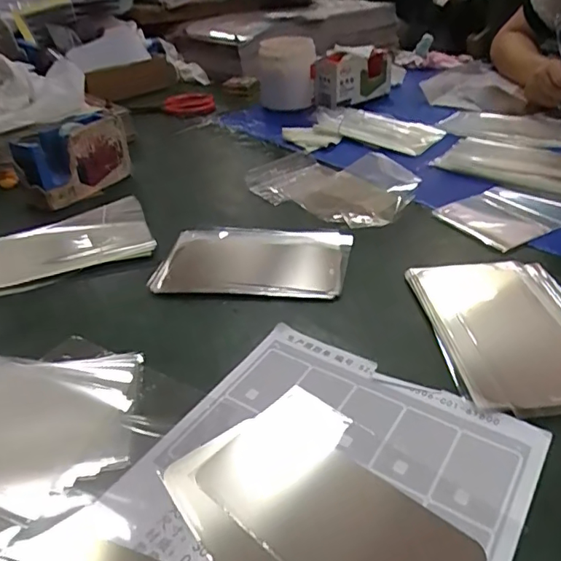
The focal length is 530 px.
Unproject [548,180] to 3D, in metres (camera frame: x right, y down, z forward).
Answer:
(0.316, -0.118, 0.619)

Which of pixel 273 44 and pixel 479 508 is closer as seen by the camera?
pixel 479 508

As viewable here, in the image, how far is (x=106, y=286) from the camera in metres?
0.493

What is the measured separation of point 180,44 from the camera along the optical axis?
120.1 cm

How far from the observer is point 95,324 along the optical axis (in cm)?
44.5

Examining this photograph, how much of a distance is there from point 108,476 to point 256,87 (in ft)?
2.756

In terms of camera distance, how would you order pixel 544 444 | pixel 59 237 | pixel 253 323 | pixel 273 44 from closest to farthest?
pixel 544 444 → pixel 253 323 → pixel 59 237 → pixel 273 44

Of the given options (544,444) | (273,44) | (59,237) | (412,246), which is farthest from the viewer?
(273,44)

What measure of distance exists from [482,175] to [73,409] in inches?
20.91

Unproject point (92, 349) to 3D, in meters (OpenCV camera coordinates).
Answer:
(-0.150, 0.055, 0.418)

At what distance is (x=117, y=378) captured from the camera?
1.253ft

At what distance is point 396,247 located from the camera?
514 mm

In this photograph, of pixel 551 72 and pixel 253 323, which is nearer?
pixel 253 323

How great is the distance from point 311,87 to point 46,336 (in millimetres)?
665

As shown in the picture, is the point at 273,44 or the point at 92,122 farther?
the point at 273,44

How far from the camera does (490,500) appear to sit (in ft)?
0.976

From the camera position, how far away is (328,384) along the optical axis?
37.8 centimetres

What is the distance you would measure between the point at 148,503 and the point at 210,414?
71 millimetres

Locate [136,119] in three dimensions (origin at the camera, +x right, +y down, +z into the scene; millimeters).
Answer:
(-239, -267, 874)

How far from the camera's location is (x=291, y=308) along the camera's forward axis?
451mm

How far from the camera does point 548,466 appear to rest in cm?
31.3

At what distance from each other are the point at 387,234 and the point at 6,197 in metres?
0.481

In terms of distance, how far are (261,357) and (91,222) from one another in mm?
288
